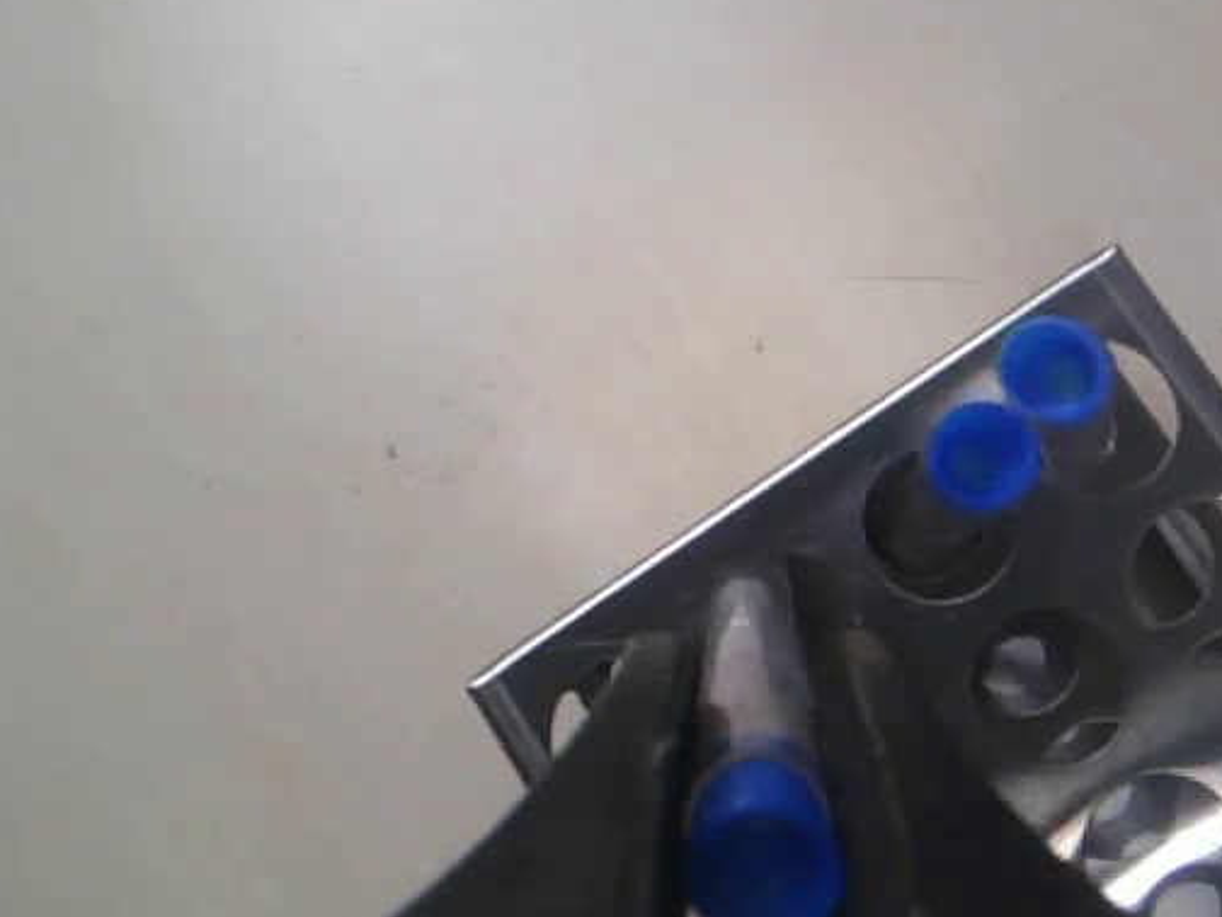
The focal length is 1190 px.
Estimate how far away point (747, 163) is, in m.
0.258
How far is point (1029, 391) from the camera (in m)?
0.132
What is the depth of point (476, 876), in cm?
7.4
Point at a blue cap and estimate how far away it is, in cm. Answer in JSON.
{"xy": [764, 869], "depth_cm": 9.3}
